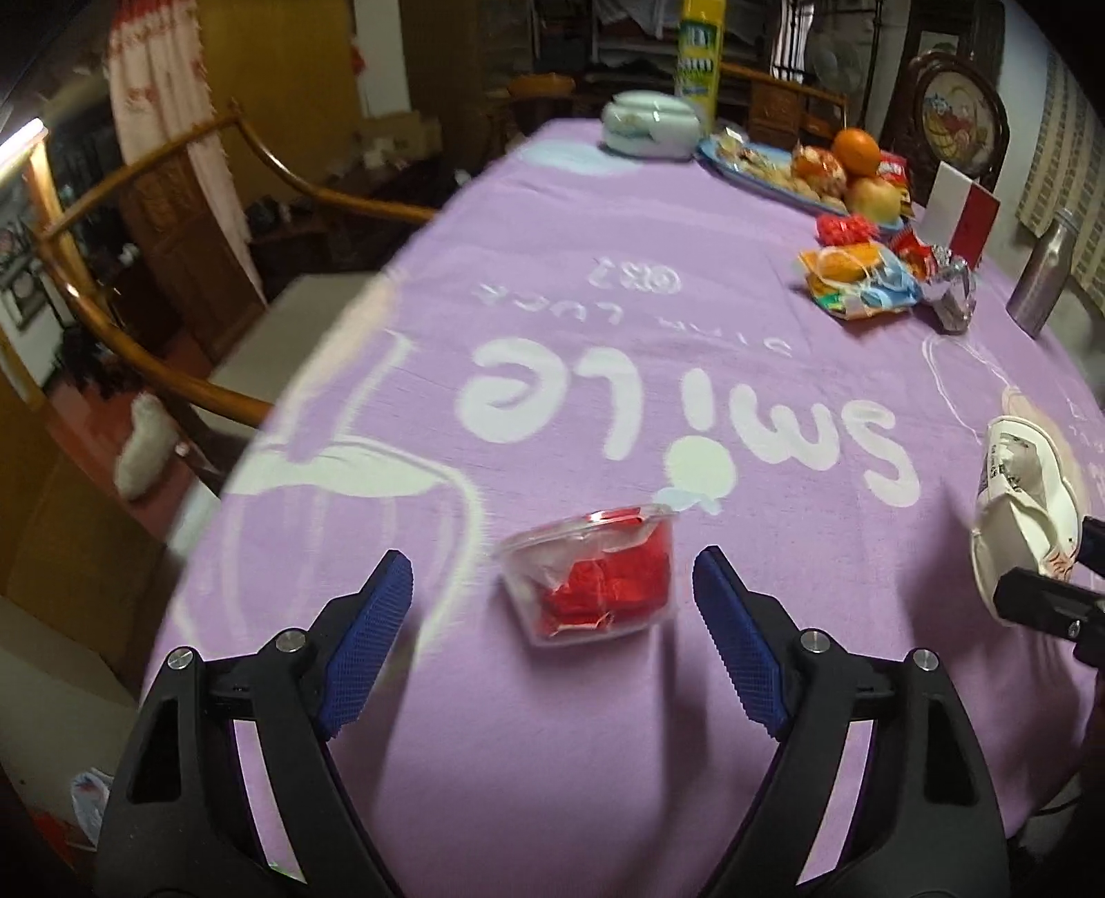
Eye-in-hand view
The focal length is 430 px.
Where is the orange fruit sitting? It is on the blue plate with other food, toward the far end of the table.
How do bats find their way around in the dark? Many bats make high-pitched calls and listen for the echoes.
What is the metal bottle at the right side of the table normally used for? Holding drinks
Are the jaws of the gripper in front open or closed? Open
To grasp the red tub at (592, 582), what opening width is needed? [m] 0.045 m
